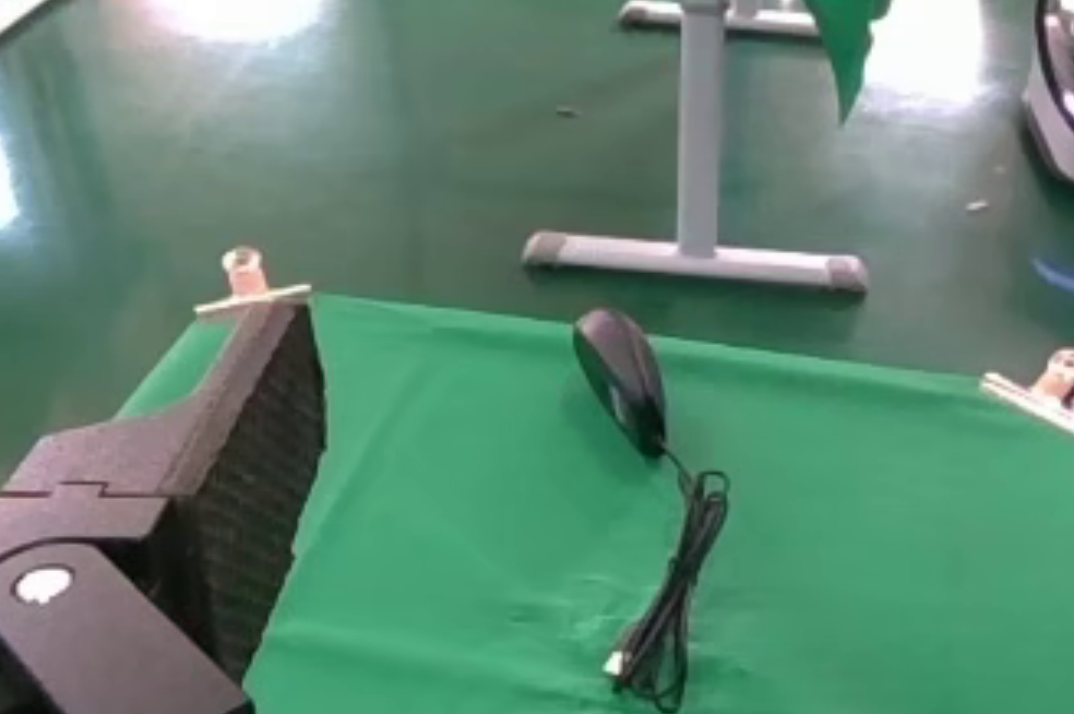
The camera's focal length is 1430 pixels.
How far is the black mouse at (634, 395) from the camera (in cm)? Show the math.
Real size ≈ 9.9 cm
Edges: (593, 311), (663, 452)
Size in the image = √((663 - 593)² + (452 - 311)²) = 157 px
Depth = focal length · real size / size in the image = 1430 · 9.9 / 157 = 90.2 cm
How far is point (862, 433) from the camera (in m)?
0.872
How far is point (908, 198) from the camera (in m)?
2.632
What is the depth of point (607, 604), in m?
0.756
